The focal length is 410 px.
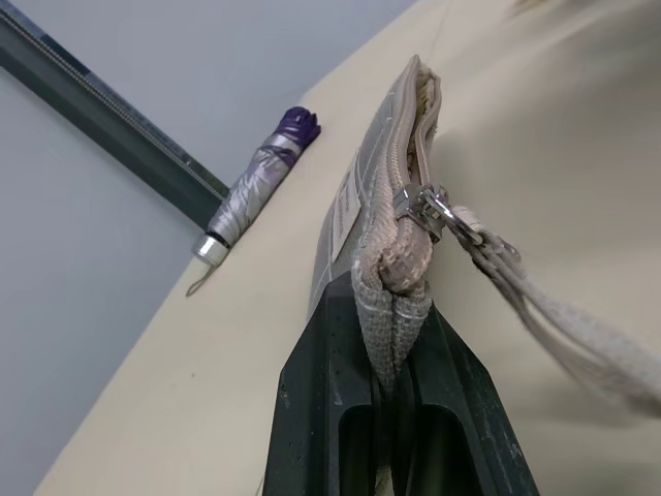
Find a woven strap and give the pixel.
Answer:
(568, 326)

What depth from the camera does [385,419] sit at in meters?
0.065

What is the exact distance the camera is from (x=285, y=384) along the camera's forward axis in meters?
0.064

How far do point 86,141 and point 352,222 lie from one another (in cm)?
87.3

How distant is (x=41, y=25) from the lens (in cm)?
72.9

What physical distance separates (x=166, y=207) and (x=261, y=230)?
549 millimetres

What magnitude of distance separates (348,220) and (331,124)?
40.5cm

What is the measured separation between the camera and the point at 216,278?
0.426m

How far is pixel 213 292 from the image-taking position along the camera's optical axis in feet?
1.319

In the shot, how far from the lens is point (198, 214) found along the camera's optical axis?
0.887 meters

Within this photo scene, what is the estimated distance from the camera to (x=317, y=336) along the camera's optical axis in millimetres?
71

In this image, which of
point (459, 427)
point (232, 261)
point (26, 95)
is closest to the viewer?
point (459, 427)

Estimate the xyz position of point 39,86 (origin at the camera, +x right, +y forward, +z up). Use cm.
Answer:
(-52.9, 72.1, 29.7)

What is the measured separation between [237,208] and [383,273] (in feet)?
1.354

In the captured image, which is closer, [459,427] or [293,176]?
[459,427]

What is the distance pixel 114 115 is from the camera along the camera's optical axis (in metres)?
0.769

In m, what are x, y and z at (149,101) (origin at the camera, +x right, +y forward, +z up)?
(-0.371, 0.814, 0.302)

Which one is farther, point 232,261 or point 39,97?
point 39,97
